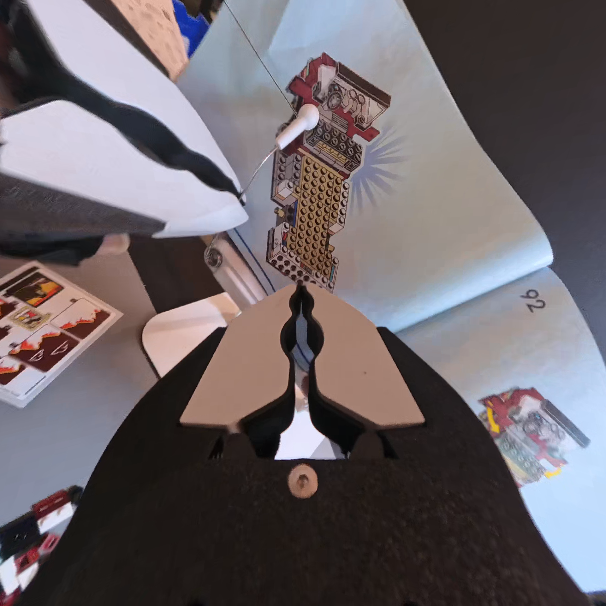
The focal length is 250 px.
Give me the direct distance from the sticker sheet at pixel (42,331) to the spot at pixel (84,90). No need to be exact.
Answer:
218 millimeters
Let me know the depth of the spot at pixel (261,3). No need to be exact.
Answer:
114 millimeters
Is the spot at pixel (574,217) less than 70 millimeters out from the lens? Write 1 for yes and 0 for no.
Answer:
0
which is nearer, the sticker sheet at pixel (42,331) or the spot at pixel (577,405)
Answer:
the spot at pixel (577,405)
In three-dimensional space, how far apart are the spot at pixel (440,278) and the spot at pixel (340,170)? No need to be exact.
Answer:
67 millimeters
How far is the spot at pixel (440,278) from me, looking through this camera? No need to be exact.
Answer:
111 millimeters
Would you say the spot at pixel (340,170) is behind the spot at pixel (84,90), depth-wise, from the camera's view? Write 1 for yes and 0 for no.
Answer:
1
